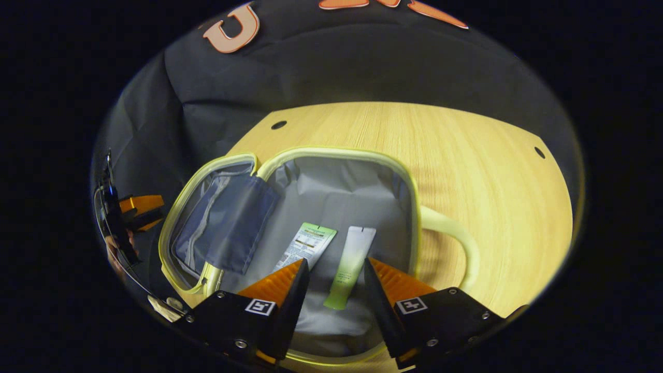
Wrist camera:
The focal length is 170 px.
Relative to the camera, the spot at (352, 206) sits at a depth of 23.5 centimeters.
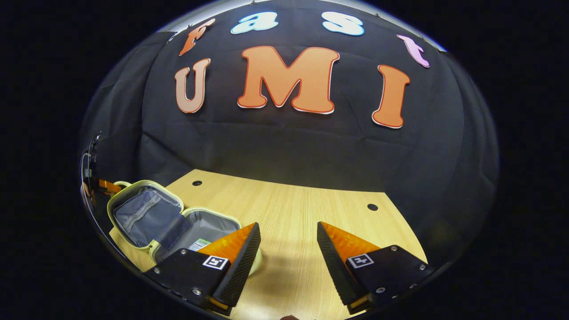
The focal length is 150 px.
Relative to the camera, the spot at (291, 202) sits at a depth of 54.8 centimeters.
